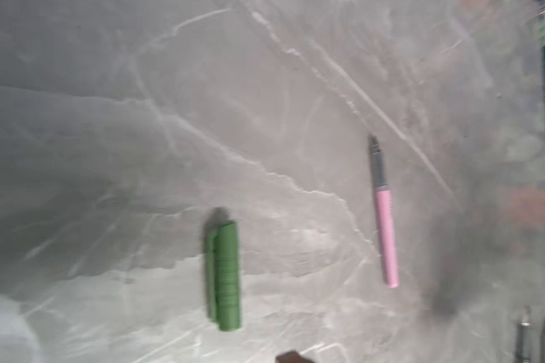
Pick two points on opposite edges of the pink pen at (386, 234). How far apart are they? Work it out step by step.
Physical size: about 12.3 cm
Edges: (375, 137), (393, 287)
Size in pixels = sqrt((393 - 375)^2 + (287 - 137)^2) = 151 px
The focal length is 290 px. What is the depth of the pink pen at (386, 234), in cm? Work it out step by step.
Depth = focal length * physical size / size in pixels = 290 * 12.3 / 151 = 23.6 cm
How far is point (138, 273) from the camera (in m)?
0.147
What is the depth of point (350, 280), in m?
0.233
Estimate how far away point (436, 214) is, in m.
0.310
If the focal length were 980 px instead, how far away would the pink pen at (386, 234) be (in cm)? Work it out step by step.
Depth = focal length * physical size / size in pixels = 980 * 12.3 / 151 = 79.8 cm
